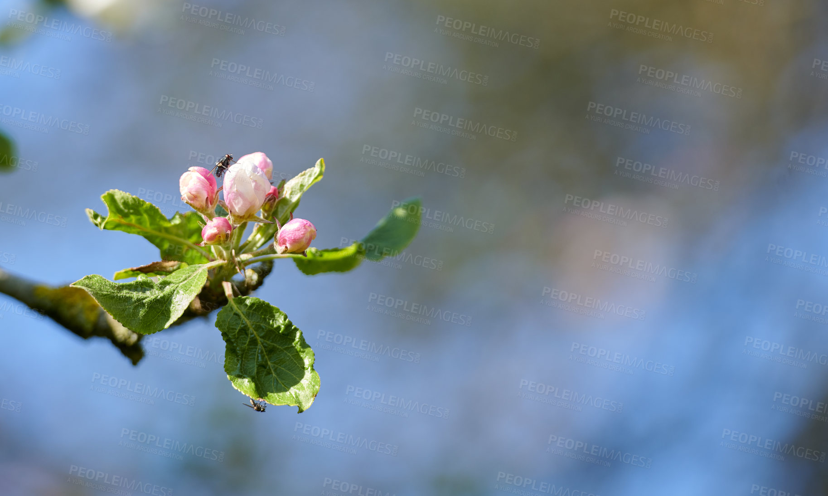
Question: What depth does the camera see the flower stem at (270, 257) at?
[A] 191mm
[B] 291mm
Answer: A

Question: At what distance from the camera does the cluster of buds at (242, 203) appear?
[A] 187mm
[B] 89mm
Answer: A

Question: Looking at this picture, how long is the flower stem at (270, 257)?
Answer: 17mm

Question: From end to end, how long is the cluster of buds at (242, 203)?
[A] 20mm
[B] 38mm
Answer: B

